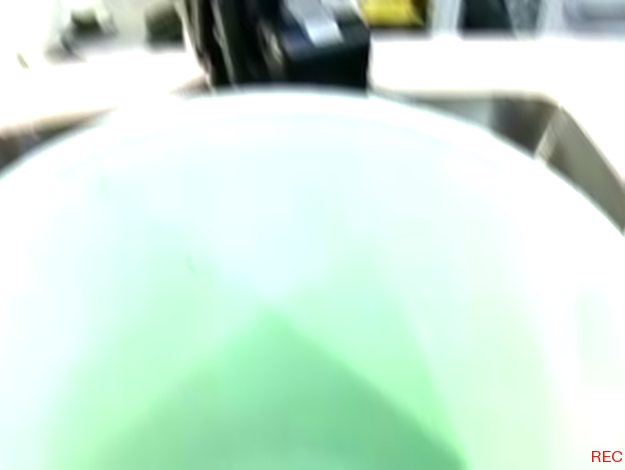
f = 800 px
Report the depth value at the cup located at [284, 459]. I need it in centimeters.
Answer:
The scene depth at the cup located at [284, 459] is 16.0 cm.
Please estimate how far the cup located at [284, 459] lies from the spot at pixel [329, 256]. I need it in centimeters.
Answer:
The actual distance between the cup located at [284, 459] and the spot at pixel [329, 256] is close to 4.9 cm.
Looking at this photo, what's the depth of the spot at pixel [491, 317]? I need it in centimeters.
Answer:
The camera is separated from the spot at pixel [491, 317] by 12.5 cm.
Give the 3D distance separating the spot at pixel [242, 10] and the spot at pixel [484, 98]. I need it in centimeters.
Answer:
The distance from the spot at pixel [242, 10] to the spot at pixel [484, 98] is 17.2 cm.
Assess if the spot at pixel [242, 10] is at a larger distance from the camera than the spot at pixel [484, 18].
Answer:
No.
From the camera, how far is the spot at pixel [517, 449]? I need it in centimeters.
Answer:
In this image, the depth of the spot at pixel [517, 449] is roughly 12.6 cm.
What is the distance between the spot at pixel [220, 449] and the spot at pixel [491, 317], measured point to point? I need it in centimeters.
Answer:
A straight line from the spot at pixel [220, 449] to the spot at pixel [491, 317] would be 6.3 cm long.
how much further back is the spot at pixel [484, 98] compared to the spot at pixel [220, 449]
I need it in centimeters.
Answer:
The camera's distance to the spot at pixel [484, 98] is greater than its distance to the spot at pixel [220, 449] by 24.0 cm.
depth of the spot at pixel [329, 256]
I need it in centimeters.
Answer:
The estimated depth of the spot at pixel [329, 256] from the camera is 13.7 cm.
